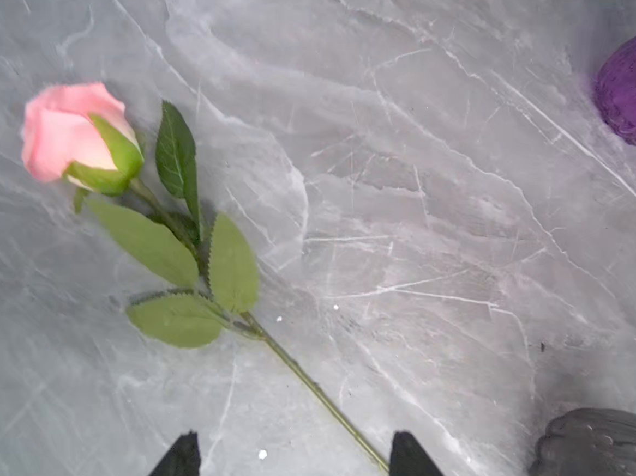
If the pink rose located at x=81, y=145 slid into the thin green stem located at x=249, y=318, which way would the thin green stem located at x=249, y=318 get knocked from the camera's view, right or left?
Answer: right
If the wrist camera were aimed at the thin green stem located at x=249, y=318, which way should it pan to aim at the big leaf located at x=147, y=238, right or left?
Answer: left
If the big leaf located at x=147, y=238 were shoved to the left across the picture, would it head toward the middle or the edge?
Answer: the edge
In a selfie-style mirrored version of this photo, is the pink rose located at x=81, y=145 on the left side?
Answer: no
